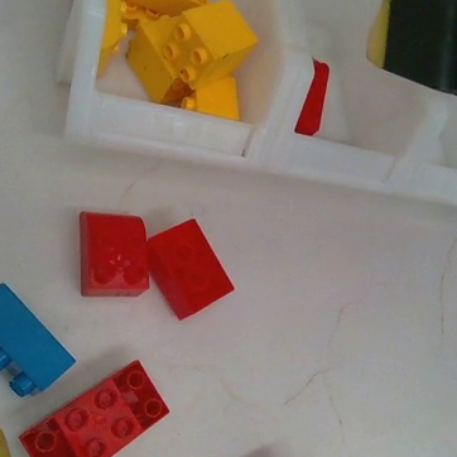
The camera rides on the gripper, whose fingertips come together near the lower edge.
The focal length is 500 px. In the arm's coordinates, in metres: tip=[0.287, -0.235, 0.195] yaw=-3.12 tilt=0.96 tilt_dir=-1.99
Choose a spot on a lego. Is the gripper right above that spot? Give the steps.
Lego: at (23, 349)
Going straight down, the gripper lands at: (68, 455)
Gap right in the image: about -0.027 m
Gap up in the image: about 0.044 m
Image right, in the arm's axes = (cos(yaw), sin(yaw)) = (cos(-3.12), sin(-3.12)) = (-1.000, -0.022)
Image up, in the arm's axes = (-sin(yaw), cos(yaw)) = (0.022, -1.000)
Move = gap right * image right + gap up * image up = -0.027 * (-1.000, -0.022) + 0.044 * (0.022, -1.000) = (0.028, -0.043) m
Goal = tip + move = (0.287, -0.235) + (0.028, -0.043) = (0.315, -0.278) m
Distance to move = sqrt(0.028^2 + (-0.043)^2) = 0.051 m
Lined up (within 0.02 m)? 0.051 >= 0.02, so no
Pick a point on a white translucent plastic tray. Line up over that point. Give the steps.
White translucent plastic tray: at (395, 135)
Going straight down, the gripper lands at: (68, 455)
Gap right in the image: about 0.198 m
Gap up in the image: about 0.220 m
Image right, in the arm's axes = (cos(yaw), sin(yaw)) = (cos(-3.12), sin(-3.12)) = (-1.000, -0.022)
Image up, in the arm's axes = (-sin(yaw), cos(yaw)) = (0.022, -1.000)
Move = gap right * image right + gap up * image up = 0.198 * (-1.000, -0.022) + 0.220 * (0.022, -1.000) = (-0.193, -0.224) m
Goal = tip + move = (0.287, -0.235) + (-0.193, -0.224) = (0.094, -0.459) m
Distance to move = sqrt((-0.193)^2 + (-0.224)^2) = 0.296 m
Lined up before the move (within 0.02 m)? 0.296 >= 0.02, so no
